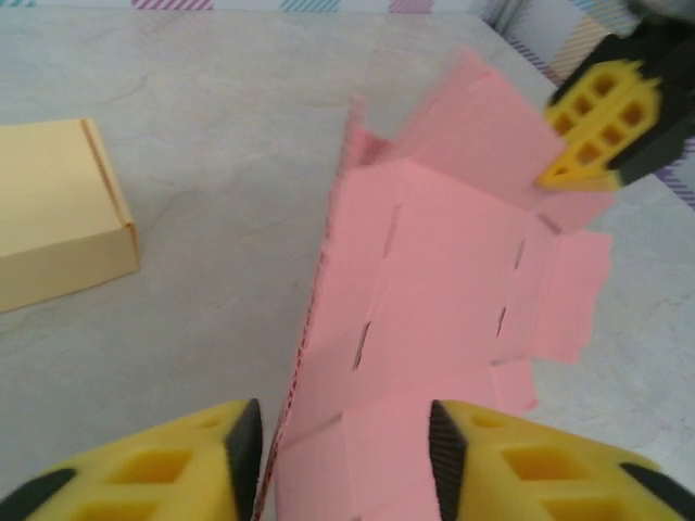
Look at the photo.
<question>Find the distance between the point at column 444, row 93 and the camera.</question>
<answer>13.6 cm</answer>
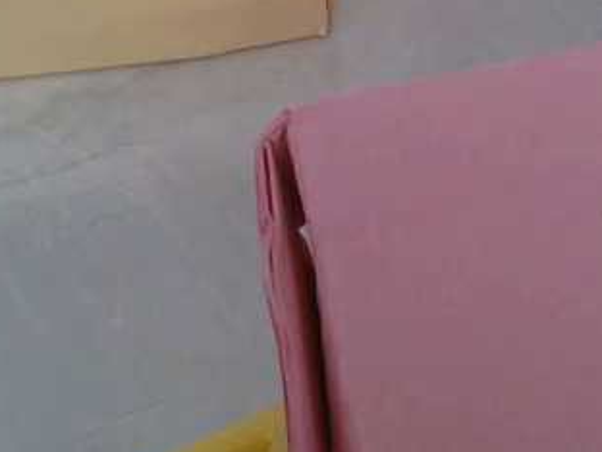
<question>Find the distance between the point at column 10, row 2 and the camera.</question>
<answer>15.7 cm</answer>
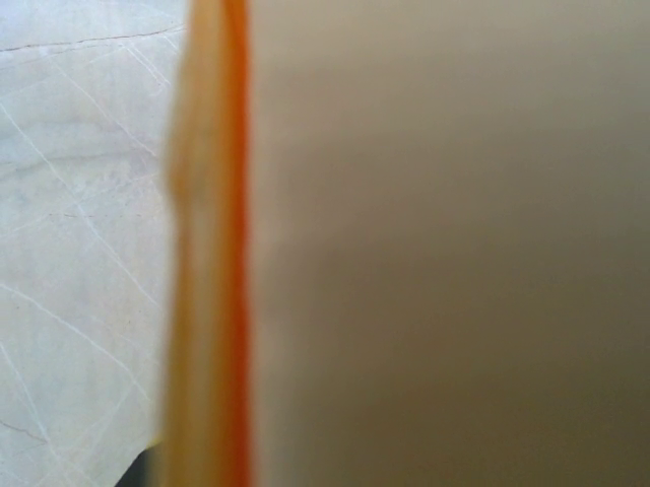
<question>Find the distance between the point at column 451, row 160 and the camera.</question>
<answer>12.5 cm</answer>
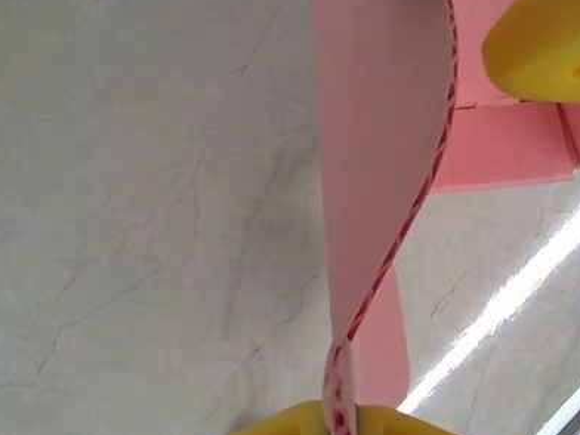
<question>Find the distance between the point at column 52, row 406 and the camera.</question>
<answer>31.6 cm</answer>
